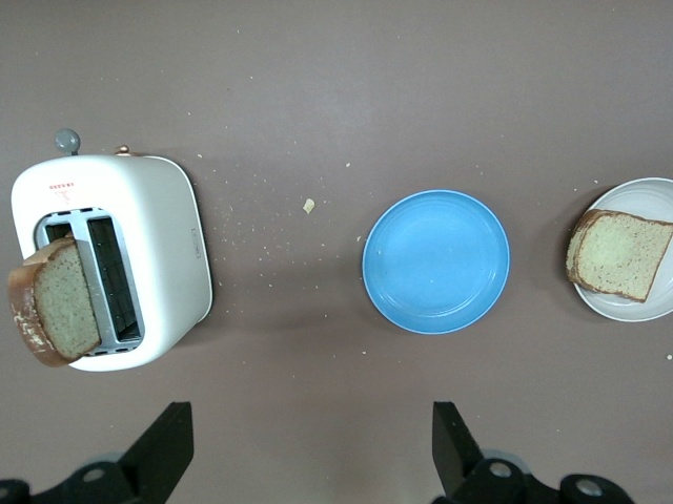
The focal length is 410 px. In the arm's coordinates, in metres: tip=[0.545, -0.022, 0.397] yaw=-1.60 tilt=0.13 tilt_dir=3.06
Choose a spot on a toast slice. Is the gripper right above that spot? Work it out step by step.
Toast slice: pixel (47, 289)
Where the gripper would land: (333, 237)
Offset right in the picture ≈ -0.246 m
Offset up in the picture ≈ -0.002 m
Picture right, in the arm's axes = (cos(yaw), sin(yaw)) = (cos(-1.60), sin(-1.60)) = (-0.029, -1.000)
Picture up, in the arm's axes = (-sin(yaw), cos(yaw)) = (1.000, -0.029)
Move = offset right × picture right + offset up × picture up = -0.246 × (-0.029, -1.000) + (-0.002) × (1.000, -0.029) = (0.005, 0.246) m
New position = tip + move = (0.545, -0.022) + (0.005, 0.246) = (0.550, 0.224) m
Length of the move = √(0.005² + 0.246²) = 0.246 m
Lined up (within 0.02 m)? 0.246 ≥ 0.02, so no
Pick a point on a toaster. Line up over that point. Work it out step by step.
Toaster: pixel (127, 205)
Where the gripper would land: (333, 237)
Offset right in the picture ≈ -0.195 m
Offset up in the picture ≈ 0.064 m
Picture right, in the arm's axes = (cos(yaw), sin(yaw)) = (cos(-1.60), sin(-1.60)) = (-0.029, -1.000)
Picture up, in the arm's axes = (-sin(yaw), cos(yaw)) = (1.000, -0.029)
Move = offset right × picture right + offset up × picture up = -0.195 × (-0.029, -1.000) + 0.064 × (1.000, -0.029) = (0.070, 0.193) m
New position = tip + move = (0.545, -0.022) + (0.070, 0.193) = (0.615, 0.171) m
Length of the move = √(0.070² + 0.193²) = 0.205 m
Already lined up (within 0.02 m)? 0.205 ≥ 0.02, so no
